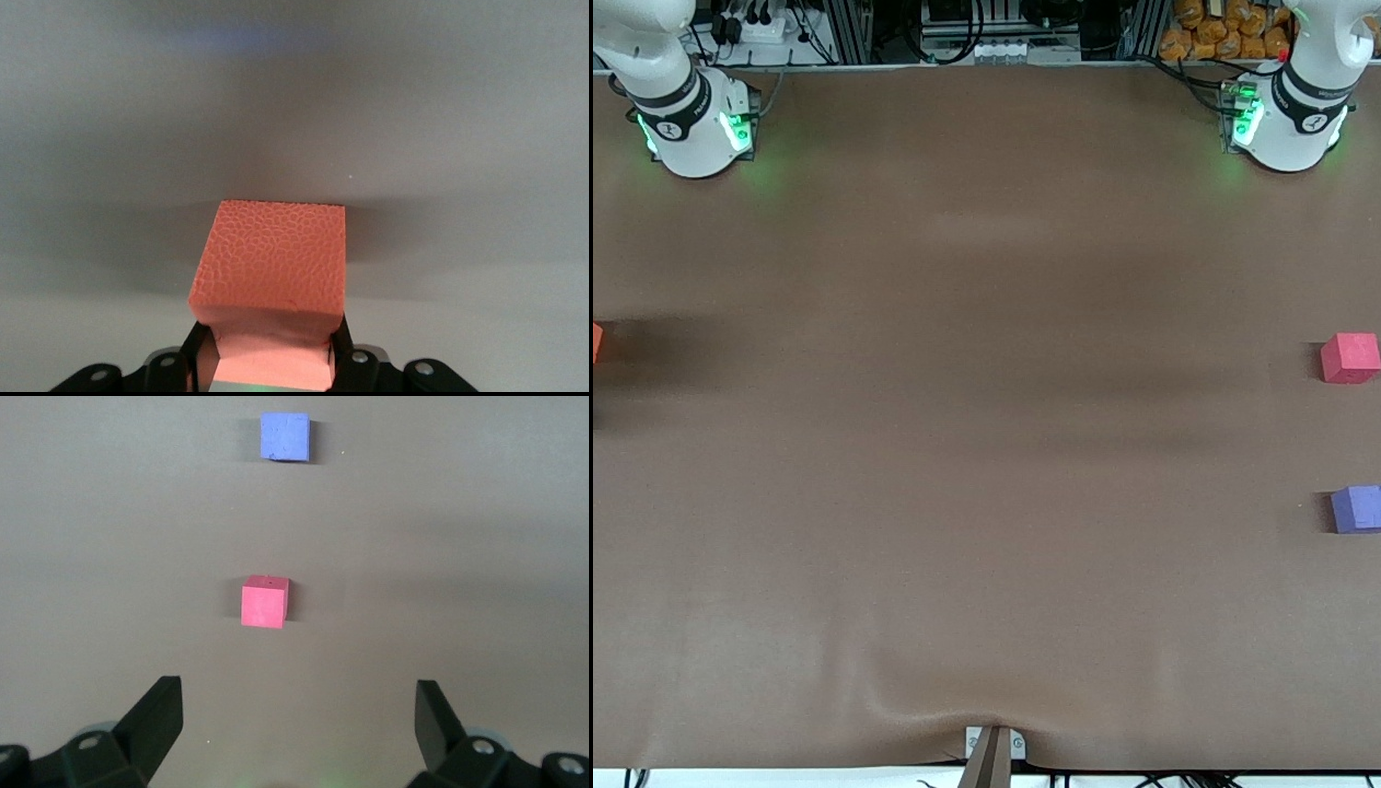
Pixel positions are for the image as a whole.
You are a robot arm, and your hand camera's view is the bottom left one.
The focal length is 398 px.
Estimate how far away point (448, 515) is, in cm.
59.3
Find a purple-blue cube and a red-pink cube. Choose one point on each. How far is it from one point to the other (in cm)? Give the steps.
Purple-blue cube: at (286, 438), depth: about 51.8 cm
Red-pink cube: at (265, 603), depth: about 56.6 cm
Difference across the image: about 22.5 cm
Depth difference = 56.6 - 51.8 = 4.8 cm
Distance = sqrt(difference across the image^2 + depth difference^2) = sqrt(22.5^2 + 4.8^2) = 23.0 cm
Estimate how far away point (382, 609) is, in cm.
62.3
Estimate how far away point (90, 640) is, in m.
0.640
